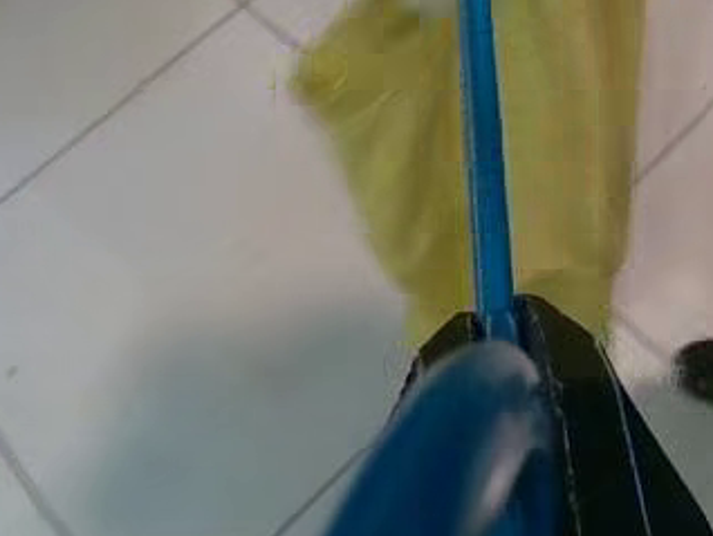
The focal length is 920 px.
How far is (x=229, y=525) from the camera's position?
881mm

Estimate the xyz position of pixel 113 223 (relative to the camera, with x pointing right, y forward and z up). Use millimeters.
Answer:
(-268, 1019, 51)

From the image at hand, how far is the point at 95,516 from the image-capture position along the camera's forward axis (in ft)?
2.975

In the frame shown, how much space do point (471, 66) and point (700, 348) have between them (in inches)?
30.62

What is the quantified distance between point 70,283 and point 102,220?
0.250 ft

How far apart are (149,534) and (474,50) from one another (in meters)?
0.844

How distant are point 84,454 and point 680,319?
0.599 meters

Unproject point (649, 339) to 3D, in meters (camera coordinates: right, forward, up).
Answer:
(0.281, 0.863, -0.069)

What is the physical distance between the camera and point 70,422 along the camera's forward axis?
3.099ft

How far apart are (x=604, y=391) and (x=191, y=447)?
86.3cm

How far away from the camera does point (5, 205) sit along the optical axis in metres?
1.059

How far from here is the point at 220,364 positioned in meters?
0.933

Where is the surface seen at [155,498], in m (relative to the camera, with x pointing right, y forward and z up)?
(-0.191, 0.901, -0.219)

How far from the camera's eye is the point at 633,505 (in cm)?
7.4

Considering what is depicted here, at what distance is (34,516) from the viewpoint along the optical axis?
0.920m

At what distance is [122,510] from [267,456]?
14.8cm

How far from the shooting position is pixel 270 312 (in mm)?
943

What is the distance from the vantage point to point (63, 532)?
90.8 centimetres
